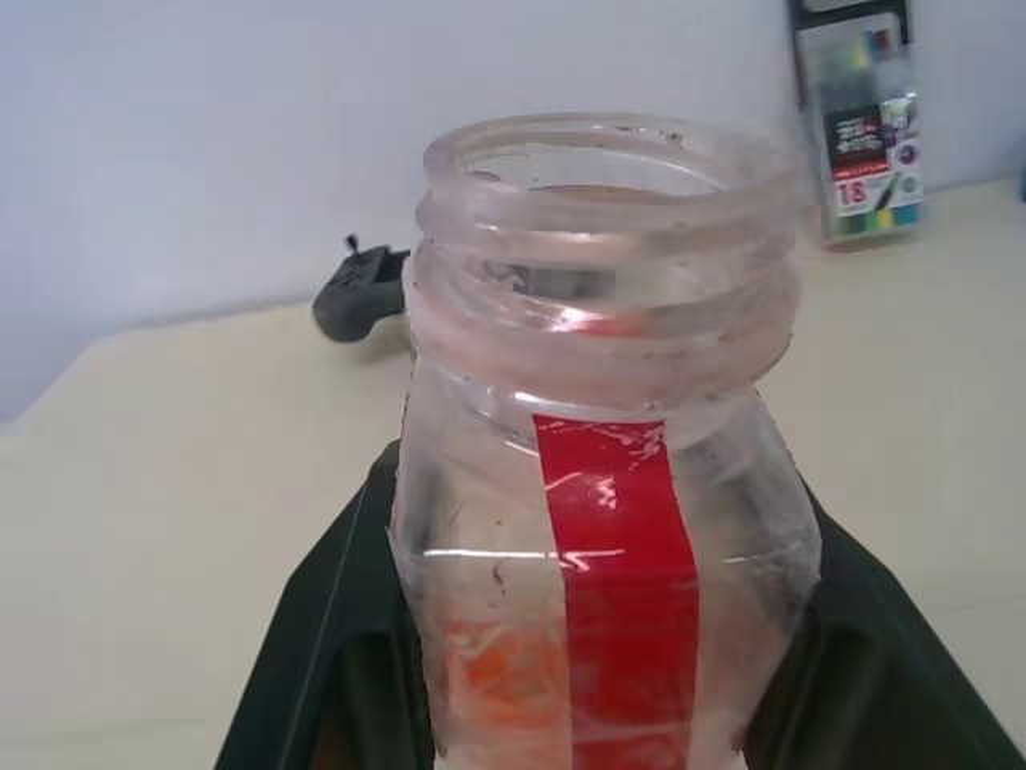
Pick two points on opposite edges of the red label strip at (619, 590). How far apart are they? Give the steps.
Real size ~ 1.2 cm
Endpoints: (566, 597), (697, 582)
Apparent size = sqrt((697 - 566)**2 + (597 - 582)**2) = 132 px
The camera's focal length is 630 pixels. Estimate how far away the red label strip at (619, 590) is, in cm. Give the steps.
Distance from the camera = focal length * real size / apparent size = 630 * 1.2 / 132 = 5.7 cm
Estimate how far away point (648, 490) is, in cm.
6.3
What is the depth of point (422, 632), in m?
0.06
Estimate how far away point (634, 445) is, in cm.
6.5
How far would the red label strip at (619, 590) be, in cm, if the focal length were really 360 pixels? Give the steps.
Distance from the camera = focal length * real size / apparent size = 360 * 1.2 / 132 = 3.3 cm
